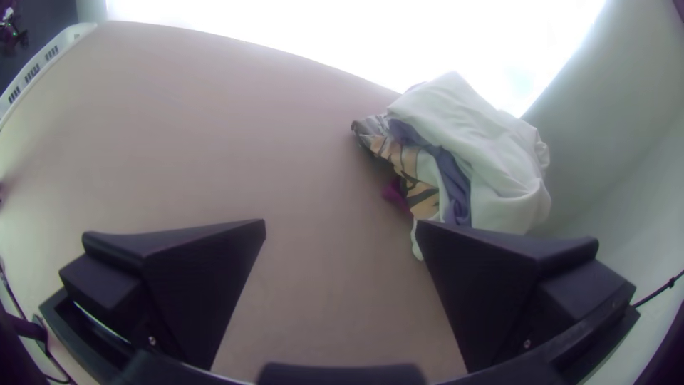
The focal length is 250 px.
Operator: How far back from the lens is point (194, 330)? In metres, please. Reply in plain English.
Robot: From where the picture was taken, point (194, 330) is about 0.048 metres away.
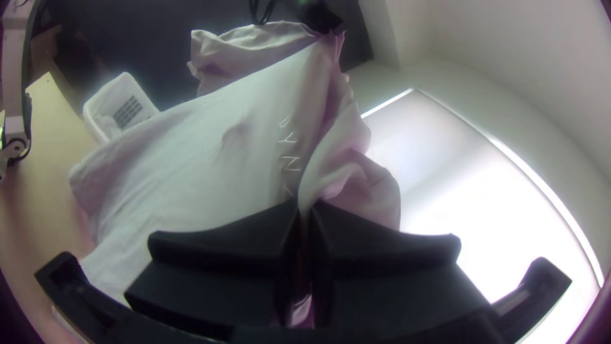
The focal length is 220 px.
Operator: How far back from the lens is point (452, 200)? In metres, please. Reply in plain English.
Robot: From where the picture was taken, point (452, 200) is about 0.733 metres away.
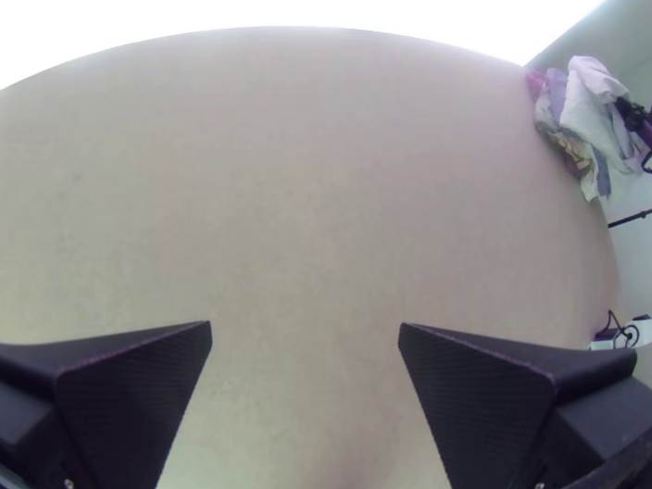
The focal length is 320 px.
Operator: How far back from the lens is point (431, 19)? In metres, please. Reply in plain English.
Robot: From where the picture was taken, point (431, 19) is about 0.555 metres away.
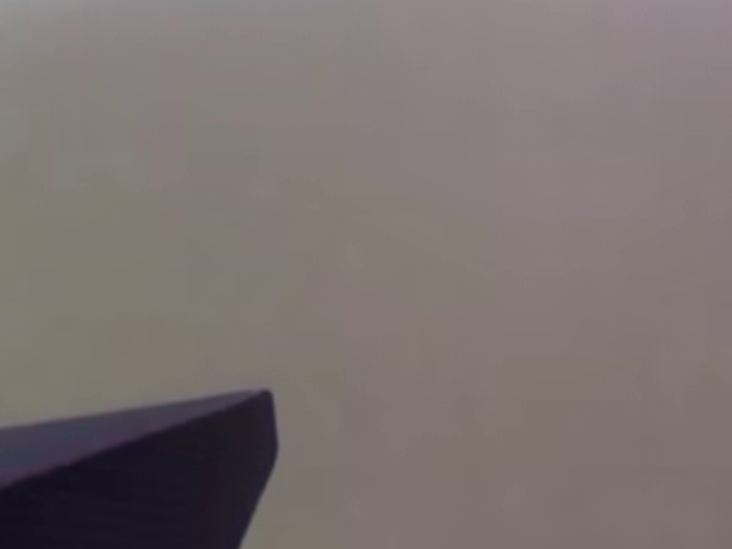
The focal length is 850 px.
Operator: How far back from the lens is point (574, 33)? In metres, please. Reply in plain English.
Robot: From where the picture was taken, point (574, 33) is about 0.422 metres away.
